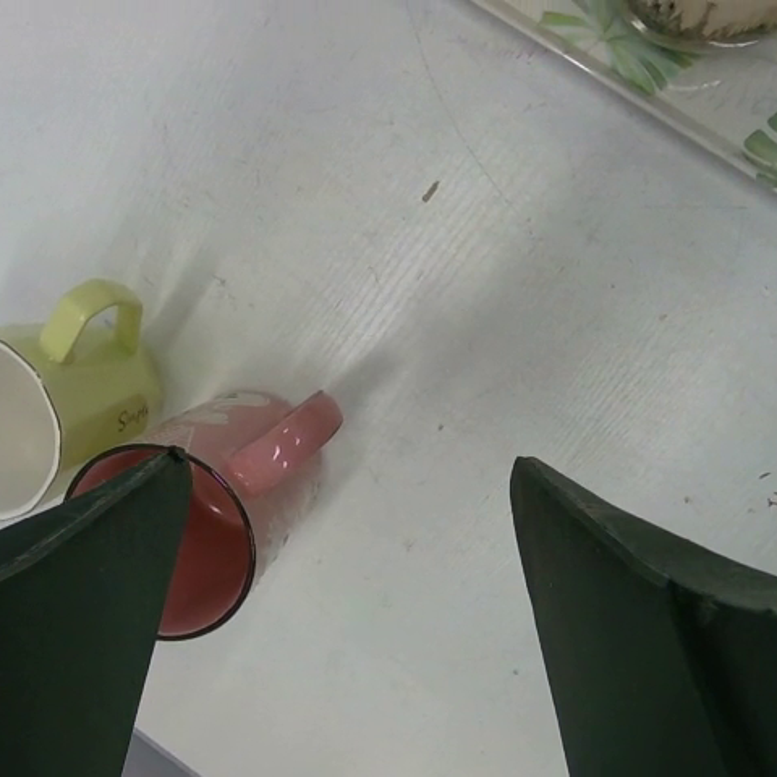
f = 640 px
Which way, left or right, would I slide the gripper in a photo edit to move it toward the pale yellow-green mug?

Left.

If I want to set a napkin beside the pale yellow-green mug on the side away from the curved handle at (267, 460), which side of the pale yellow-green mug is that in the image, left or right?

Left.

